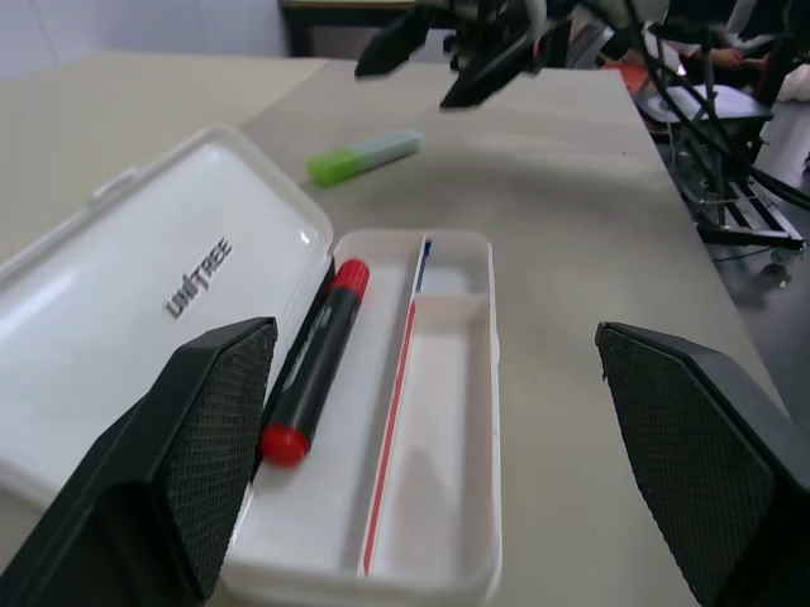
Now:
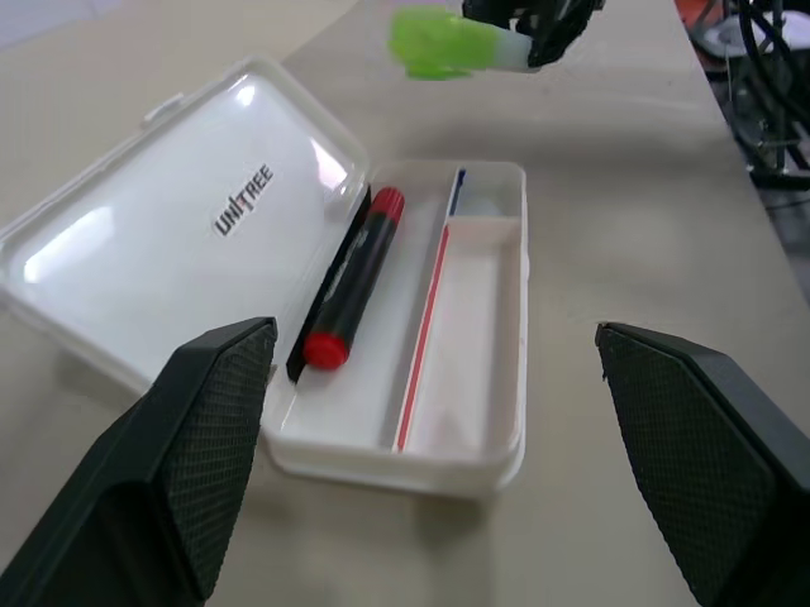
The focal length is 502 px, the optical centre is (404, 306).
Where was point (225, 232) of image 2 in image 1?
[177, 314]
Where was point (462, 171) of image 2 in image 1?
[428, 242]
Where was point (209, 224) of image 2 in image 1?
[160, 307]
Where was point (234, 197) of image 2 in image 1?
[189, 276]
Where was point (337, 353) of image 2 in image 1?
[297, 447]
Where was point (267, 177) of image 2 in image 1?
[225, 252]
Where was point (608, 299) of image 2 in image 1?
[579, 379]
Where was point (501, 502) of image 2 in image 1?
out of view
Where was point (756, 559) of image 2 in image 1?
on the gripper
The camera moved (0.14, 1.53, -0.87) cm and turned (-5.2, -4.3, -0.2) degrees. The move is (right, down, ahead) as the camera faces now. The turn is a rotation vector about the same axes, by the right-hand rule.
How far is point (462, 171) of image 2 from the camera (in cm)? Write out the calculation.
Match in image 1: (428, 242)
Lens distortion: small
Corrected for the turn = (428, 242) rotated by (5.2, 4.3, 0.2) degrees = (467, 195)
Parallax in y = 195 − 171 = 24 px
Pixels from centre = 195 − 306 = -111 px
Depth = (focal length × move down − pixels from centre × move ahead) / parallax = (502 × 1.53 − (-111) × (-0.87)) / 24 = (768.06 − 96.57) / 24 = 671.49 / 24 = 28.0 cm
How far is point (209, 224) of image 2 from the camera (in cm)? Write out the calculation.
Match in image 1: (160, 307)
Lens distortion: small
Corrected for the turn = (160, 307) rotated by (5.2, 4.3, 0.2) degrees = (204, 261)
Parallax in y = 261 − 224 = 37 px
Pixels from centre = 261 − 306 = -45 px
Depth = (focal length × move down − pixels from centre × move ahead) / parallax = (502 × 1.53 − (-45) × (-0.87)) / 37 = (768.06 − 39.15) / 37 = 728.91 / 37 = 19.7 cm
